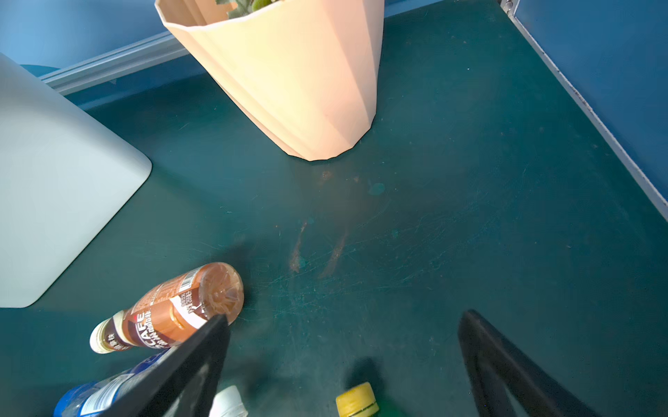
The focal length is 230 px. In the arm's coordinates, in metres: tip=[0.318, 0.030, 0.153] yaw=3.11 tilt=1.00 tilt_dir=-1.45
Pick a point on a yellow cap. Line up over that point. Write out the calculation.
Yellow cap: pixel (356, 403)
Where the gripper would land: (368, 333)
Offset right in the image ≈ -0.010 m
Offset up in the image ≈ -0.042 m
Image right, in the arm's axes = (cos(yaw), sin(yaw)) = (cos(3.11), sin(3.11)) = (-1.000, 0.032)
Image up, in the arm's axes = (-sin(yaw), cos(yaw)) = (-0.032, -1.000)
Move = offset right × image right + offset up × image up = -0.010 × (-1.000, 0.032) + (-0.042) × (-0.032, -1.000) = (0.011, 0.042) m
New position = tip + move = (0.318, 0.030) + (0.011, 0.042) = (0.329, 0.072) m
Length of the move = √(0.011² + 0.042²) = 0.043 m
Already lined up (within 0.02 m)? 0.043 ≥ 0.02, so no
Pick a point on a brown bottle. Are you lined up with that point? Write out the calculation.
Brown bottle: pixel (205, 293)
Where the gripper would land: (368, 333)
Offset right in the image ≈ -0.132 m
Offset up in the image ≈ 0.029 m
Image right, in the arm's axes = (cos(yaw), sin(yaw)) = (cos(3.11), sin(3.11)) = (-1.000, 0.032)
Image up, in the arm's axes = (-sin(yaw), cos(yaw)) = (-0.032, -1.000)
Move = offset right × image right + offset up × image up = -0.132 × (-1.000, 0.032) + 0.029 × (-0.032, -1.000) = (0.131, -0.033) m
New position = tip + move = (0.318, 0.030) + (0.131, -0.033) = (0.449, -0.003) m
Length of the move = √(0.131² + (-0.033)²) = 0.135 m
Lined up (within 0.02 m)? 0.135 ≥ 0.02, so no
